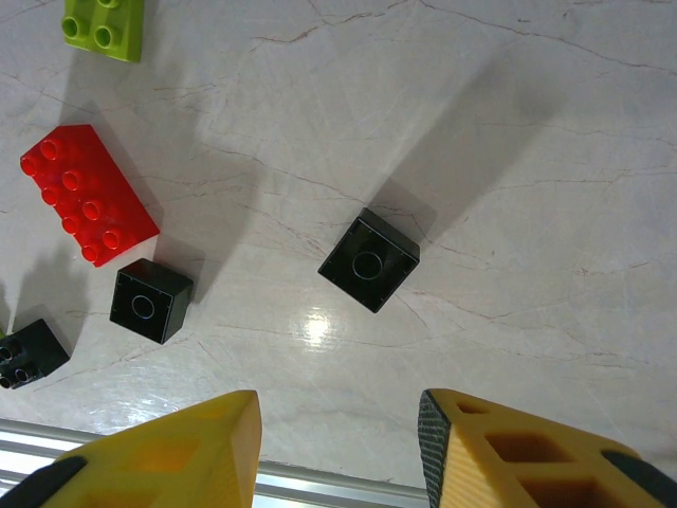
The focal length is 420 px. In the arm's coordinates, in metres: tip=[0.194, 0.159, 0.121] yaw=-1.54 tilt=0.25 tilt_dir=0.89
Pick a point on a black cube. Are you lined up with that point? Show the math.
Black cube: at (367, 260)
Going straight down, the gripper lands at: (379, 277)
Gap right in the image ~ -0.005 m
Gap up in the image ~ 0.007 m
Image right, in the arm's axes = (cos(yaw), sin(yaw)) = (cos(-1.54), sin(-1.54)) = (0.031, -1.000)
Image up, in the arm's axes = (-sin(yaw), cos(yaw)) = (1.000, 0.031)
Move = gap right * image right + gap up * image up = -0.005 * (0.031, -1.000) + 0.007 * (1.000, 0.031) = (0.007, 0.005) m
Target = tip + move = (0.194, 0.159) + (0.007, 0.005) = (0.201, 0.164) m
Length of the move = sqrt(0.007**2 + 0.005**2) = 0.009 m
Lined up (within 0.02 m)? 0.009 < 0.02, so yes
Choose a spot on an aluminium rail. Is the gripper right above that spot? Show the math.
Aluminium rail: at (317, 476)
Going straight down, the gripper lands at: (379, 277)
Gap right in the image ~ -0.037 m
Gap up in the image ~ -0.142 m
Image right, in the arm's axes = (cos(yaw), sin(yaw)) = (cos(-1.54), sin(-1.54)) = (0.031, -1.000)
Image up, in the arm's axes = (-sin(yaw), cos(yaw)) = (1.000, 0.031)
Move = gap right * image right + gap up * image up = -0.037 * (0.031, -1.000) + (-0.142) * (1.000, 0.031) = (-0.143, 0.033) m
Target = tip + move = (0.194, 0.159) + (-0.143, 0.033) = (0.051, 0.192) m
Length of the move = sqrt((-0.143)**2 + 0.033**2) = 0.147 m
Lined up (within 0.02 m)? 0.147 >= 0.02, so no
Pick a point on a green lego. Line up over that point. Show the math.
Green lego: at (103, 25)
Going straight down, the gripper lands at: (379, 277)
Gap right in the image ~ -0.119 m
Gap up in the image ~ 0.105 m
Image right, in the arm's axes = (cos(yaw), sin(yaw)) = (cos(-1.54), sin(-1.54)) = (0.031, -1.000)
Image up, in the arm's axes = (-sin(yaw), cos(yaw)) = (1.000, 0.031)
Move = gap right * image right + gap up * image up = -0.119 * (0.031, -1.000) + 0.105 * (1.000, 0.031) = (0.101, 0.122) m
Target = tip + move = (0.194, 0.159) + (0.101, 0.122) = (0.295, 0.281) m
Length of the move = sqrt(0.101**2 + 0.122**2) = 0.158 m
Lined up to begin with (within 0.02 m)? 0.158 >= 0.02, so no
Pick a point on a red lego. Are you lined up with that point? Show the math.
Red lego: at (88, 206)
Going straight down, the gripper lands at: (379, 277)
Gap right in the image ~ -0.138 m
Gap up in the image ~ 0.027 m
Image right, in the arm's axes = (cos(yaw), sin(yaw)) = (cos(-1.54), sin(-1.54)) = (0.031, -1.000)
Image up, in the arm's axes = (-sin(yaw), cos(yaw)) = (1.000, 0.031)
Move = gap right * image right + gap up * image up = -0.138 * (0.031, -1.000) + 0.027 * (1.000, 0.031) = (0.023, 0.139) m
Target = tip + move = (0.194, 0.159) + (0.023, 0.139) = (0.217, 0.298) m
Length of the move = sqrt(0.023**2 + 0.139**2) = 0.141 m
Lined up (within 0.02 m)? 0.141 >= 0.02, so no
